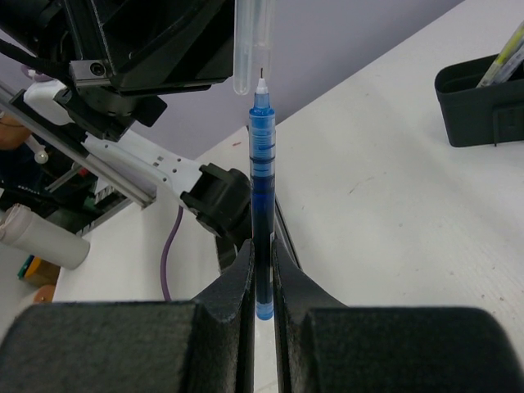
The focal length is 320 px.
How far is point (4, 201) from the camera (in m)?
2.051
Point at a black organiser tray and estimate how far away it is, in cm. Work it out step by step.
Pixel: (485, 115)
Endpoints: (476, 59), (489, 143)
Apparent size = sqrt((489 - 476)^2 + (143 - 59)^2) = 85 px
Physical size: about 10.7 cm
Depth = focal length * physical size / apparent size = 320 * 10.7 / 85 = 40.3 cm
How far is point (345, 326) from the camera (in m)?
0.033
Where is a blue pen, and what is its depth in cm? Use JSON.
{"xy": [263, 133], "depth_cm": 11.2}
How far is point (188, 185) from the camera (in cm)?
43.0
